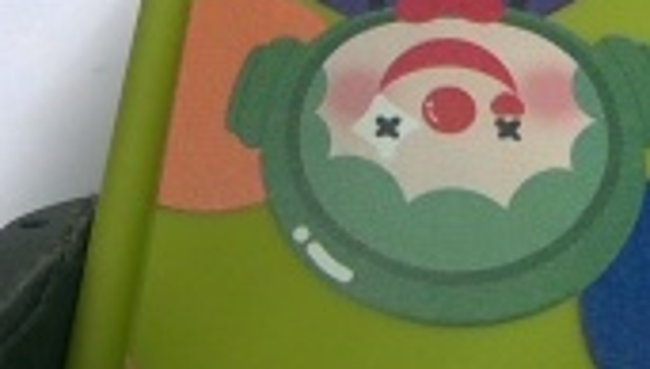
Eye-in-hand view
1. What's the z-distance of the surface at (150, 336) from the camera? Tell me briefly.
About 0.076 m.
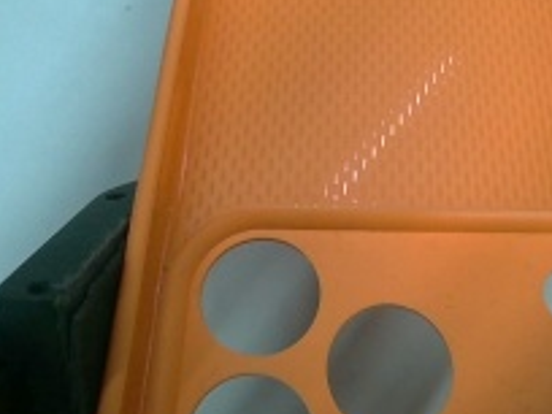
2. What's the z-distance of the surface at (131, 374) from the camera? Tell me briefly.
About 0.075 m.
